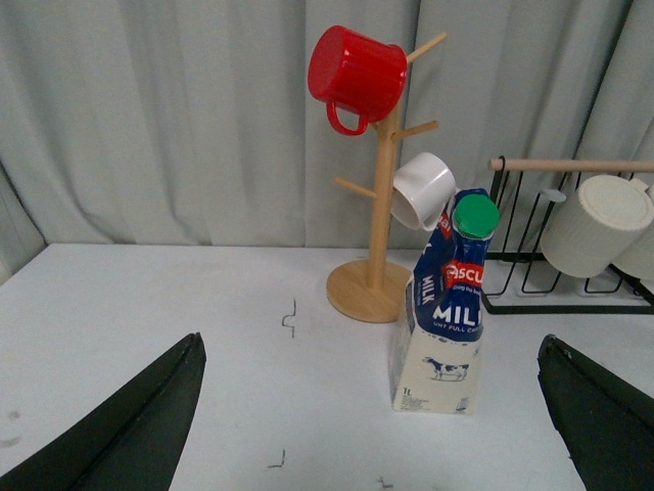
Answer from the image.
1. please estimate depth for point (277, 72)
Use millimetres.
roughly 473 mm
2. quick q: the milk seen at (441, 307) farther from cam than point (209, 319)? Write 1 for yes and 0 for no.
0
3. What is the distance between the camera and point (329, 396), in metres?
roughly 0.401 m
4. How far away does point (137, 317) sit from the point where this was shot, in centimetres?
roughly 49.4 cm
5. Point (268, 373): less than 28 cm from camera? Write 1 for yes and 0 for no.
0
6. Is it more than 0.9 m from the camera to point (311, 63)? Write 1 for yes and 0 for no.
0
